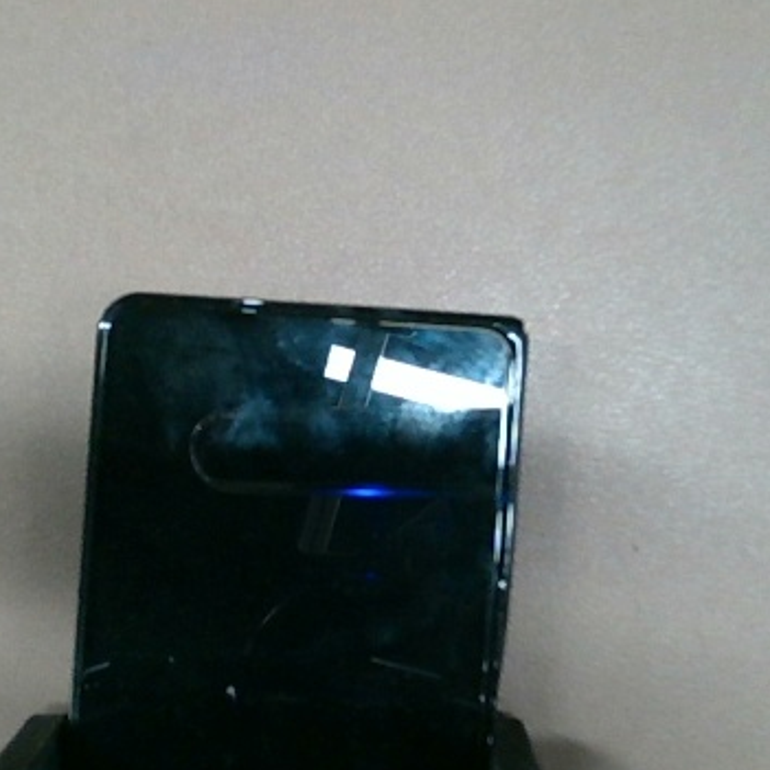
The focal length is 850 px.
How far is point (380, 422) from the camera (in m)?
0.124
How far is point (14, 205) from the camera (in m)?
0.152
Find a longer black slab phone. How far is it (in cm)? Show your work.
Position in the image: (303, 466)
Edge pixels: (79, 625), (500, 656)
Span in the image = sqrt((500 - 79)^2 + (656 - 625)^2) = 422 px
True span ≈ 6.4 cm
Depth = focal length * true span / span in the image = 850 * 6.4 / 422 = 12.9 cm
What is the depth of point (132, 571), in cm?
12.9
